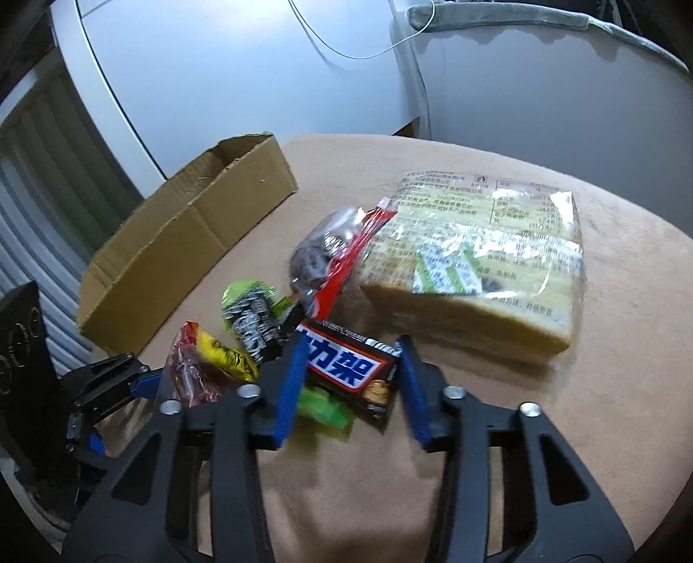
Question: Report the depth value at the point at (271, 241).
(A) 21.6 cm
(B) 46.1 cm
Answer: A

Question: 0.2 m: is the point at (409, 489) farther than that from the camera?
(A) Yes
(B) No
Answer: B

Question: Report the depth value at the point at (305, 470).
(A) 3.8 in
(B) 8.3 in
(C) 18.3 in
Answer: A

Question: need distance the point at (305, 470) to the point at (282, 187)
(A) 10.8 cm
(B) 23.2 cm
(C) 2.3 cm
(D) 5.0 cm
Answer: B

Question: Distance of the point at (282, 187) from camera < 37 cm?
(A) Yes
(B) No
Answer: A

